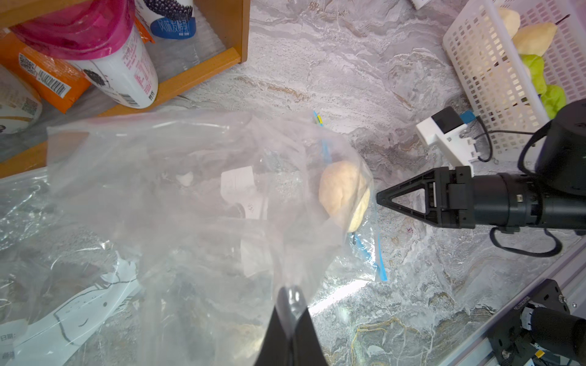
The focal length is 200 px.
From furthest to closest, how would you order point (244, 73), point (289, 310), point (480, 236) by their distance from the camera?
point (480, 236) > point (244, 73) > point (289, 310)

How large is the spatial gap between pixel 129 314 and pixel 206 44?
356 millimetres

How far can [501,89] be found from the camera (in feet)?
1.212

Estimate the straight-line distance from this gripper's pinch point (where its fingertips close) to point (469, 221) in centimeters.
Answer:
23.0

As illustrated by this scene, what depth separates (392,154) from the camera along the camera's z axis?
0.373m

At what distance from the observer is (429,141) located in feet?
0.919

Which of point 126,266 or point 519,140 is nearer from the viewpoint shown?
point 126,266

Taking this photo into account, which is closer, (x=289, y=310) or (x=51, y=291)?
(x=289, y=310)

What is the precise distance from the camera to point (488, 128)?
418mm

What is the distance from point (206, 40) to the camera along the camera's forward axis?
316 millimetres

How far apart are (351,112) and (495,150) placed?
31.8 cm

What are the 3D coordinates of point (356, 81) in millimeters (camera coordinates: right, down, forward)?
(122, -170, 381)

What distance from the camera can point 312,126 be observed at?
0.339 meters

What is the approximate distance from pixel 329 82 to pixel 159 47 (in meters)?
0.265

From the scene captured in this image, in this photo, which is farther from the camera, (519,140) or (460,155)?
(519,140)

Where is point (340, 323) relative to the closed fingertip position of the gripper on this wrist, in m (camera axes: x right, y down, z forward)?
(0.072, 0.145, 0.204)

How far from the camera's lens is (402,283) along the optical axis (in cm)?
33.4

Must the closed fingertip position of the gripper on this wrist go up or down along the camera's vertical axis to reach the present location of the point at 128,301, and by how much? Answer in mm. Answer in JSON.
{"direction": "down", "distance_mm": 85}

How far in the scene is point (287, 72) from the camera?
1.143 ft

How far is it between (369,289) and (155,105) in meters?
0.395

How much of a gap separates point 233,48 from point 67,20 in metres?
0.186

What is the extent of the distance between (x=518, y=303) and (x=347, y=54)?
543mm

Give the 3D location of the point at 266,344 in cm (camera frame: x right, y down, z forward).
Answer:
(-0.7, 4.7, 6.3)

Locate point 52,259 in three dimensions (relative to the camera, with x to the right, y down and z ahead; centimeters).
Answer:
(-27.2, 8.6, 23.4)

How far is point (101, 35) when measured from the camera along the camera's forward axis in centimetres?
16.7

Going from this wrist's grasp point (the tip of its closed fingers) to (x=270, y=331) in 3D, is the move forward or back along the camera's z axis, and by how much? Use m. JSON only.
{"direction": "back", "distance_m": 0.027}

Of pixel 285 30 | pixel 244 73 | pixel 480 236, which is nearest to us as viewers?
pixel 244 73
